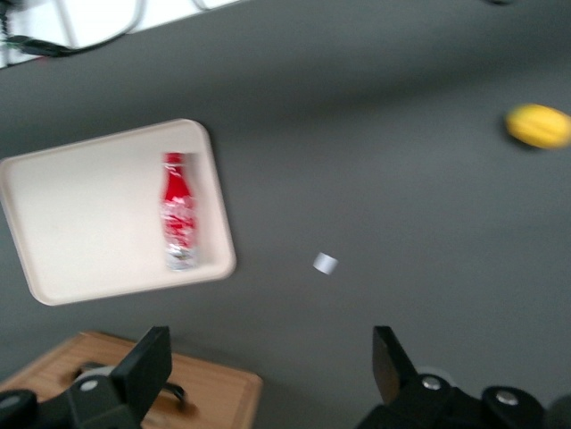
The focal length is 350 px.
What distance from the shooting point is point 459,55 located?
0.520m

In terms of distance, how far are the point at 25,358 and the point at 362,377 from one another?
61.9 cm

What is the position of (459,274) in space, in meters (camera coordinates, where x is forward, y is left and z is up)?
(0.563, -0.281, -0.098)

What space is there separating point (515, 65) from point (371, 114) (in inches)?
8.88

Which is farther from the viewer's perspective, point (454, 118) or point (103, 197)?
point (103, 197)

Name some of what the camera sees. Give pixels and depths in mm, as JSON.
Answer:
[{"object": "tray", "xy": [89, 223], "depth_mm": 592}]

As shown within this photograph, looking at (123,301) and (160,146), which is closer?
(160,146)

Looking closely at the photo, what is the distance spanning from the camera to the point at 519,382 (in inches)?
22.81

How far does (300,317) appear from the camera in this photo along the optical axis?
590mm

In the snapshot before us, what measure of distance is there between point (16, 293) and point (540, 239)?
2.972 ft

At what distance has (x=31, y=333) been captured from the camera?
24.66 inches

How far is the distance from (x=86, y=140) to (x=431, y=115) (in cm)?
56.5

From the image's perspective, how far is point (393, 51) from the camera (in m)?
0.526

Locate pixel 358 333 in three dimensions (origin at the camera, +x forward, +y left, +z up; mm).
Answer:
(587, -118, -203)

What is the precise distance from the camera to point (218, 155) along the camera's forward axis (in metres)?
0.564

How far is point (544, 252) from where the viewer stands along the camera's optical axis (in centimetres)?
54.8

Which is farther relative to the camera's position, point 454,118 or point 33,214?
point 33,214

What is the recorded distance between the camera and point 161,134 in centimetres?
56.5
